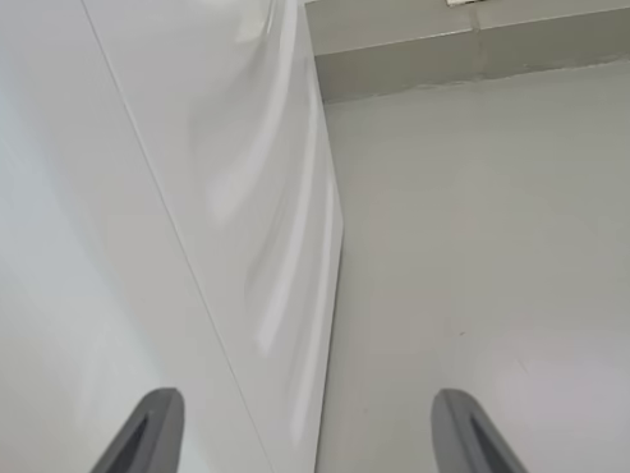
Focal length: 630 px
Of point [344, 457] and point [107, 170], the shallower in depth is point [107, 170].
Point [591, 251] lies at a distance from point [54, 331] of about 560 mm.
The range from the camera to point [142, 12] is 253 mm.
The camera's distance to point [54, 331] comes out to 223 mm.
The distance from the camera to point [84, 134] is 201 mm.
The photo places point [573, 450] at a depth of 461 mm.
